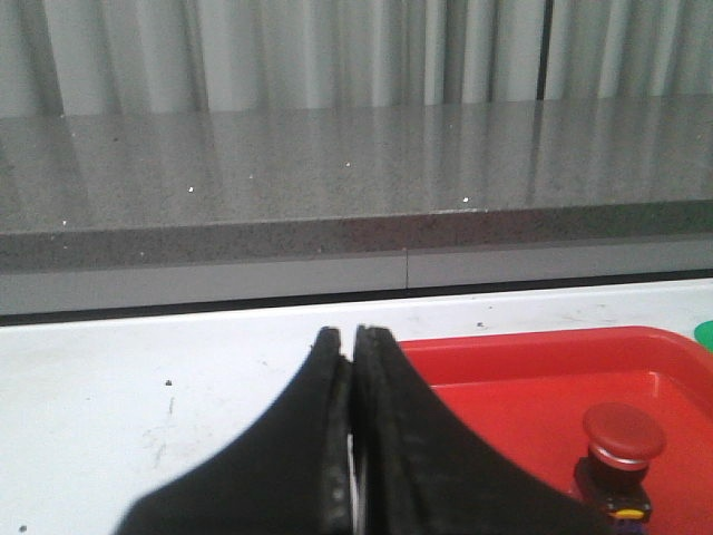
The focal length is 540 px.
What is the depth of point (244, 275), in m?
0.549
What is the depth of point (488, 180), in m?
0.623
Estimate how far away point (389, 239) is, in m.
0.538
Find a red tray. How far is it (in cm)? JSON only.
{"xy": [520, 389], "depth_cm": 42.4}
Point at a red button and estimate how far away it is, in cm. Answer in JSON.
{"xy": [622, 429], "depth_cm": 27.6}
